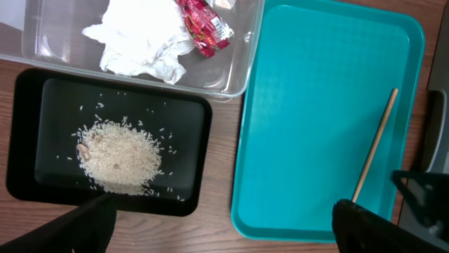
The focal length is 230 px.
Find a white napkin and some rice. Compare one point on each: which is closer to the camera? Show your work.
White napkin: pixel (142, 31), depth ≈ 33.0 cm
Rice: pixel (122, 164), depth ≈ 36.9 cm
Depths: 33.0 < 36.9
Closer to the camera: white napkin
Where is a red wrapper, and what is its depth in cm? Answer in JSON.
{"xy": [211, 31], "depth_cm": 34.0}
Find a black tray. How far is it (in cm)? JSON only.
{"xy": [47, 178], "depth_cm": 36.0}
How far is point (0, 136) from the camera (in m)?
0.343
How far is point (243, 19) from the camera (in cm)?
36.2
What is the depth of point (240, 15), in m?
0.362
